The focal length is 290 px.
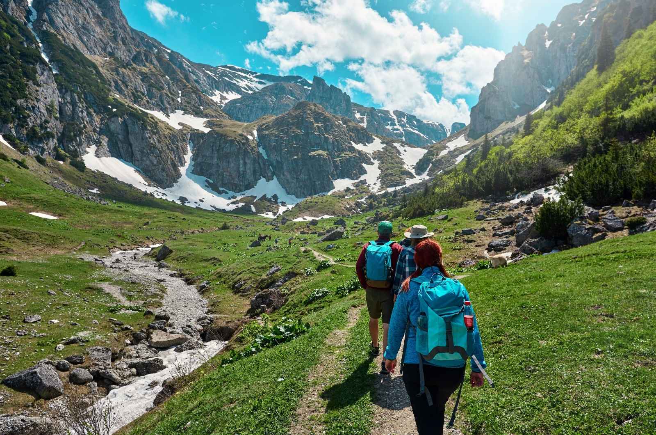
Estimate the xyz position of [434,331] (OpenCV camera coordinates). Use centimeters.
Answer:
(169, 181, 466)

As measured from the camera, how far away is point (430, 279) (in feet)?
17.8

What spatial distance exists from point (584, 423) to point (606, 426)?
37cm

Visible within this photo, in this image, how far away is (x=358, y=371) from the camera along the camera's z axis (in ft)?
36.1

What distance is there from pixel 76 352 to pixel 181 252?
51.0 meters

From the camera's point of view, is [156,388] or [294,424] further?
[156,388]

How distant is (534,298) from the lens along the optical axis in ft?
46.0

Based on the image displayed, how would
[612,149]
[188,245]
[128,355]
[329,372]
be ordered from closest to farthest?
1. [329,372]
2. [128,355]
3. [612,149]
4. [188,245]

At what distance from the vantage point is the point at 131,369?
20.9m

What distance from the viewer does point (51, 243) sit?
58875 millimetres

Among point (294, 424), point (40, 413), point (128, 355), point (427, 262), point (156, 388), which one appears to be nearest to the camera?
point (427, 262)

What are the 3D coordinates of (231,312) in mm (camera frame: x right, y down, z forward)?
(-10688, 10552, 32438)

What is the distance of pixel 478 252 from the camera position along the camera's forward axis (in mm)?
31688

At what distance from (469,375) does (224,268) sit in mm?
46914

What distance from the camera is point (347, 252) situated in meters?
44.3

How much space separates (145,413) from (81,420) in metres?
4.38

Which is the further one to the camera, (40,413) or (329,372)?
(40,413)

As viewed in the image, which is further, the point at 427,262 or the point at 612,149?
the point at 612,149

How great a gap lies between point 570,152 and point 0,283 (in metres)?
97.4

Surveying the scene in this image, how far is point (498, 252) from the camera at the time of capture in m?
30.2

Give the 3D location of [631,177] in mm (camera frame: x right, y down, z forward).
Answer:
(34287, -4468, 33094)

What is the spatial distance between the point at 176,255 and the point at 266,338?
59174mm

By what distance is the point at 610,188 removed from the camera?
1330 inches
